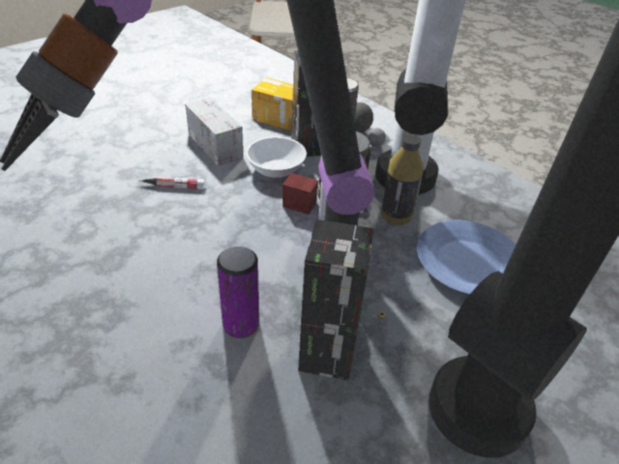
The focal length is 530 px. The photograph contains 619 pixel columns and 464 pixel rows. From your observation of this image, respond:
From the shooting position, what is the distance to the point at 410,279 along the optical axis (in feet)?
2.794

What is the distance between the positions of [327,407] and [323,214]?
0.344 m

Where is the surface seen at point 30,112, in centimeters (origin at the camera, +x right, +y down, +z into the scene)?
(-35.1, -15.0, 67.2)

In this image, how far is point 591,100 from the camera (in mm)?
409

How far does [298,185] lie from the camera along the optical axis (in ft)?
3.088

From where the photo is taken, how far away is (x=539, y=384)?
519 mm

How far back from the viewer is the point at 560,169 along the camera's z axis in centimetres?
44.6

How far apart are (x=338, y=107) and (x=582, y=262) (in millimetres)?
331

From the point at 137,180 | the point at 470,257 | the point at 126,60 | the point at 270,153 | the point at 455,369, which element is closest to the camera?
the point at 455,369

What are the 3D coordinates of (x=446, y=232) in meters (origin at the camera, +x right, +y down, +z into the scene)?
(0.237, 0.001, 0.925)

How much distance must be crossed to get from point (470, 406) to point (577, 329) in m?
0.168

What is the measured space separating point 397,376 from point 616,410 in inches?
11.22

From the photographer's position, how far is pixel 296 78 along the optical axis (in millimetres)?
1007

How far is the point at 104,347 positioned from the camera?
0.728 m

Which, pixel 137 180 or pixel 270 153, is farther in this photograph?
pixel 270 153

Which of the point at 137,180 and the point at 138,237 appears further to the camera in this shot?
the point at 137,180

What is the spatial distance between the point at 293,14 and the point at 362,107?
56.8 centimetres

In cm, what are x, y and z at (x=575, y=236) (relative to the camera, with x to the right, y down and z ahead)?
(22.5, 0.4, 45.1)

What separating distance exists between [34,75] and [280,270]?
1.422ft

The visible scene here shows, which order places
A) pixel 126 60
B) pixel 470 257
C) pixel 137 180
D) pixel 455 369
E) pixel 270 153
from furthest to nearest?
pixel 126 60, pixel 270 153, pixel 137 180, pixel 470 257, pixel 455 369

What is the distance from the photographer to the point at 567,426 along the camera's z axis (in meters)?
0.672

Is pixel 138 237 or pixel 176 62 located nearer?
pixel 138 237

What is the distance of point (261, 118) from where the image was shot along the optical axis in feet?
3.899
